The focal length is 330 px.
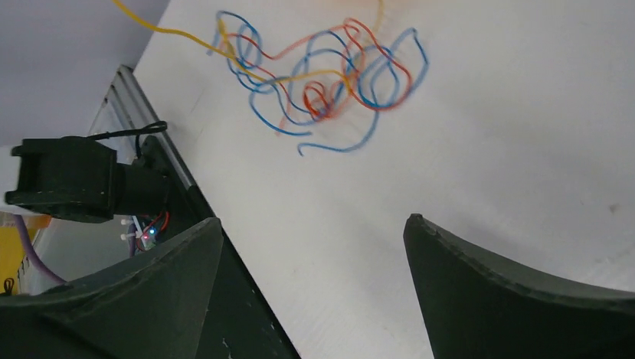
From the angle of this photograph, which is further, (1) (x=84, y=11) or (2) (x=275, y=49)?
(1) (x=84, y=11)

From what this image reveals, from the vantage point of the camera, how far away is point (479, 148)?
8.80 inches

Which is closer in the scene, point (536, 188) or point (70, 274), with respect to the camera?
point (536, 188)

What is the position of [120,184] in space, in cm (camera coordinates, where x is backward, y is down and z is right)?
(-37.5, 0.6, -22.5)

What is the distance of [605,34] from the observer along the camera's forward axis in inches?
7.61

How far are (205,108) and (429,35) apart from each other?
0.28 metres

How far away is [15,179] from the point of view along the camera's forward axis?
305 mm

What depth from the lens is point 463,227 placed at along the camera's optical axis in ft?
0.73

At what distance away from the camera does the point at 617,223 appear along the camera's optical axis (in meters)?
0.18

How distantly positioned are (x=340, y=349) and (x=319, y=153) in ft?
0.54

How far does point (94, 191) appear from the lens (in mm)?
329

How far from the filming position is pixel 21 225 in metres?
0.37

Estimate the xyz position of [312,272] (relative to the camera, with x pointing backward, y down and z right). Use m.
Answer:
(-0.286, 0.080, -0.005)

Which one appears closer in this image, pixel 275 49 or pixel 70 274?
pixel 275 49

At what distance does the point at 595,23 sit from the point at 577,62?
0.02m

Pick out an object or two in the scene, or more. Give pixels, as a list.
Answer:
- cables (327, 80)

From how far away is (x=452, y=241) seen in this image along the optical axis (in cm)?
10.8

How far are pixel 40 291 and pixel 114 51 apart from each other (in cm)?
49.4
